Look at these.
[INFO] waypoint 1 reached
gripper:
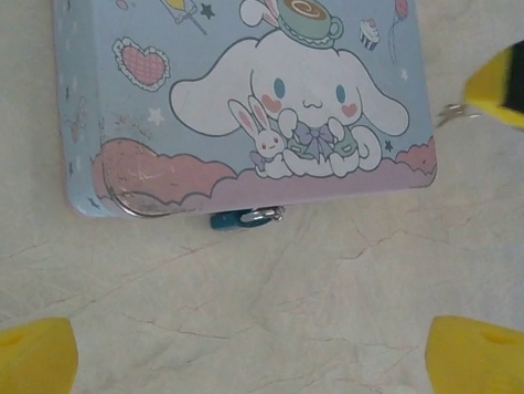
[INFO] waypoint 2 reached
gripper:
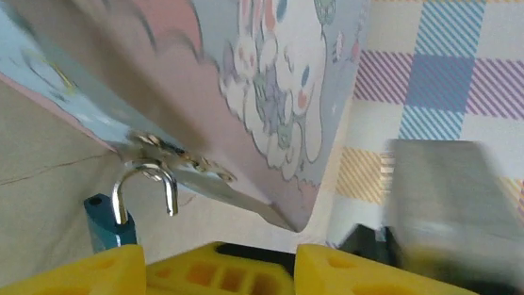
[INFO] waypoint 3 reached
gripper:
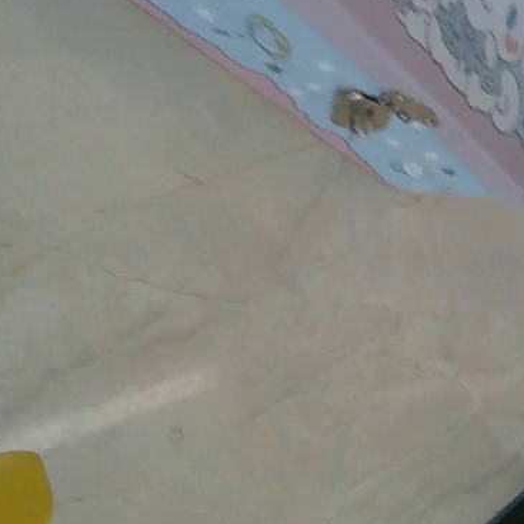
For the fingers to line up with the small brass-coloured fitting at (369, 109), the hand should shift 1.4 cm right.
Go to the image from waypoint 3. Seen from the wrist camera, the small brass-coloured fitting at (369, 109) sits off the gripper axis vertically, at 3.9 cm up.
